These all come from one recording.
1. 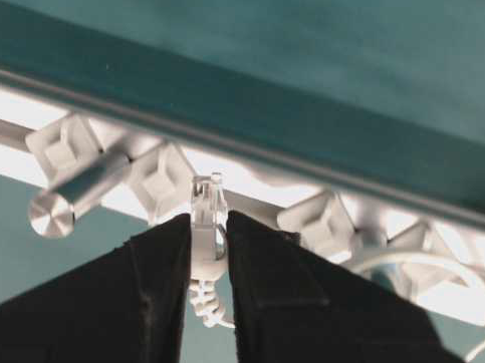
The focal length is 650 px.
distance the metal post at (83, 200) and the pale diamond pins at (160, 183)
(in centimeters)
Roughly 3.8 cm in a straight line.
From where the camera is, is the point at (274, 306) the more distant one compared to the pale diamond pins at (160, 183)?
No.
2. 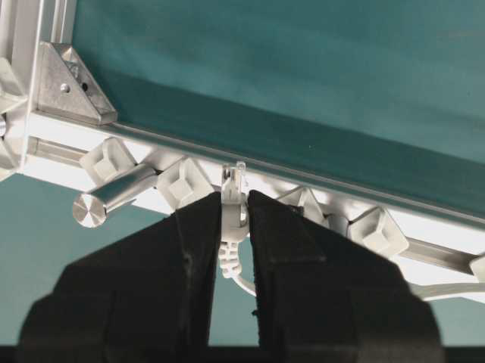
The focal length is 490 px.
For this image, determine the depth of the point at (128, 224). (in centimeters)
Looks like 25.0 cm.
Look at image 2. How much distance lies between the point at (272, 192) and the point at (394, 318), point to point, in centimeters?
~13.0 cm
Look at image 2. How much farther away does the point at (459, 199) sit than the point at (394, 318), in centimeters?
14.4 cm more distance.
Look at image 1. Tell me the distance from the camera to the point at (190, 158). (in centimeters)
Its depth is about 20.2 cm.
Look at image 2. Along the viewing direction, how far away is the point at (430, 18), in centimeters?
20.4 cm, roughly.
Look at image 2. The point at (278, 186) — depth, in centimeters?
It's about 20.0 cm away.
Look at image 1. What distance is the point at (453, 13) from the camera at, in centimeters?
About 21.1 cm.
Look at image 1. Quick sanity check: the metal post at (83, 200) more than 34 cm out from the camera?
No.
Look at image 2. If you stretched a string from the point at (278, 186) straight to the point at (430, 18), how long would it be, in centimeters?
Around 9.4 cm.
